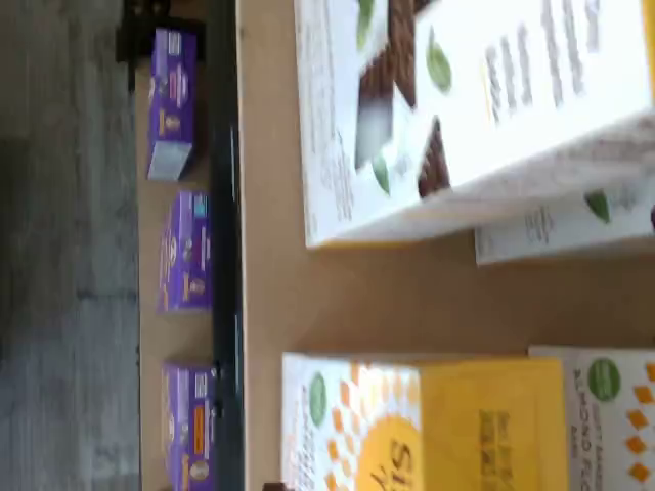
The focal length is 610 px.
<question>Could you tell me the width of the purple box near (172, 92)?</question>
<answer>0.053 m.</answer>
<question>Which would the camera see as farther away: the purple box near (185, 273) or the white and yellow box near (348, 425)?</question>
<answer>The purple box.</answer>
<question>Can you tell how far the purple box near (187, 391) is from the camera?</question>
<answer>0.701 m.</answer>
